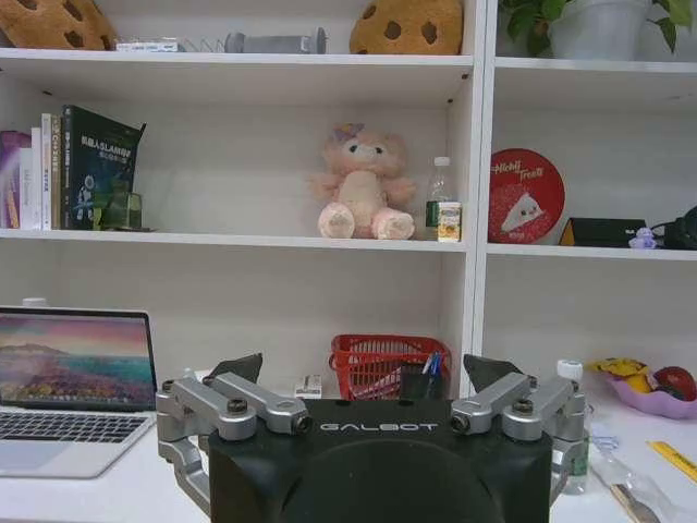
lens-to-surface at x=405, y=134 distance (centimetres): 101
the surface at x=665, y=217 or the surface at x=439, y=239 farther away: surface at x=665, y=217
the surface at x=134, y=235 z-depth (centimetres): 81
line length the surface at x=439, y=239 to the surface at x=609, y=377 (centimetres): 53
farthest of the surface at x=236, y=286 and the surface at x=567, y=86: surface at x=236, y=286
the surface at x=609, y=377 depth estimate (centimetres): 97
